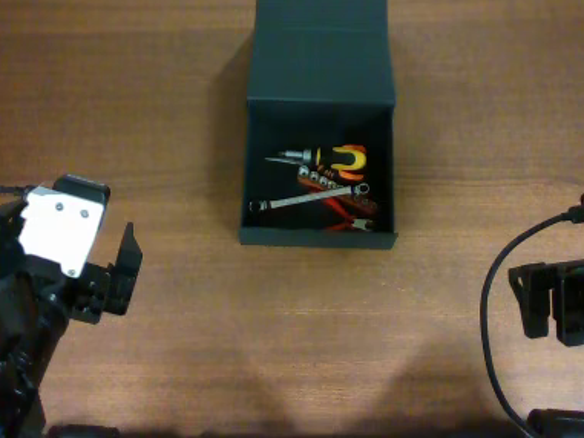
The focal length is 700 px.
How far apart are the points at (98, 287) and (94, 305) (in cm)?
2.2
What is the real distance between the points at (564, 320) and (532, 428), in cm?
18.3
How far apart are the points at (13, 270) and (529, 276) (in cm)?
41.3
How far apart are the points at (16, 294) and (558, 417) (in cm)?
54.0
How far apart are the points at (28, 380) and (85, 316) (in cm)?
11.0
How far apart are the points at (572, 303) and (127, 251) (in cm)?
38.0
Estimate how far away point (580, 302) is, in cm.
58.7
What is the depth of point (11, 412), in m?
0.45
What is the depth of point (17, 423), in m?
0.45
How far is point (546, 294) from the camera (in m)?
0.60
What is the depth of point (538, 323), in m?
0.61
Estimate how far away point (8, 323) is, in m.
0.47
